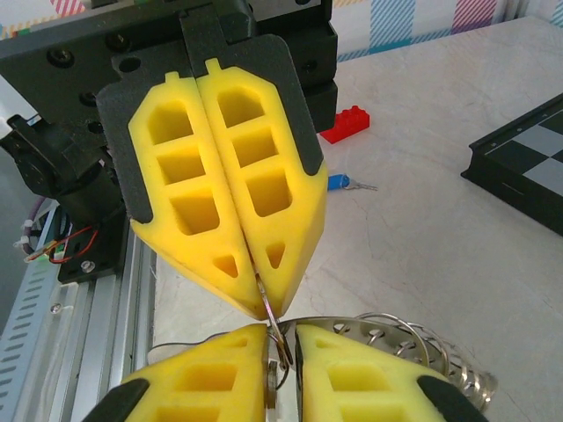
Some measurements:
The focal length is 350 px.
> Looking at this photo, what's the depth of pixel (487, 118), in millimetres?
~455 mm
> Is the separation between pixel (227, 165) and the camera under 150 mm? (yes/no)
yes
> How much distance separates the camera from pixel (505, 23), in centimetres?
~64.1 cm
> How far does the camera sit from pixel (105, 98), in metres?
~0.087 m
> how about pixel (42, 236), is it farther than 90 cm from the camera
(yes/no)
no
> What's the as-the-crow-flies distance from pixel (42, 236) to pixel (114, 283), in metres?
~0.153 m
